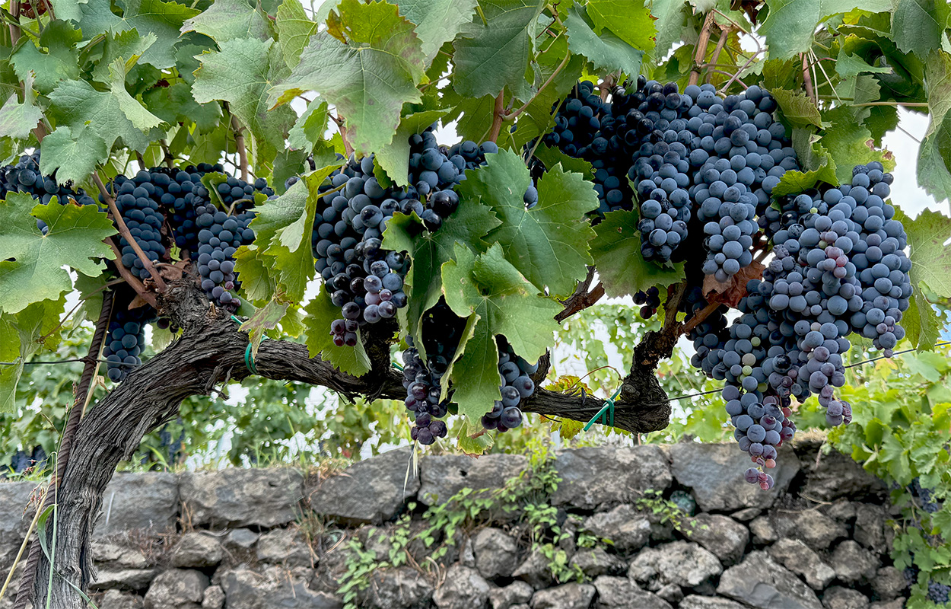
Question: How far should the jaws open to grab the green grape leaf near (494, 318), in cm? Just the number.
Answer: 9.6

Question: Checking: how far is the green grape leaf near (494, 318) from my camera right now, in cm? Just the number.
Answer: 77.6

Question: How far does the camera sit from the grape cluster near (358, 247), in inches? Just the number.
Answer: 30.8

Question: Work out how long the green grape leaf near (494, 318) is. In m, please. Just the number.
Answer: 0.145

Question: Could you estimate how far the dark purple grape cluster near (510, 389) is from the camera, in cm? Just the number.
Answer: 80.8

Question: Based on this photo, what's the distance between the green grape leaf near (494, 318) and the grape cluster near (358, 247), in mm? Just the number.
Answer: 133

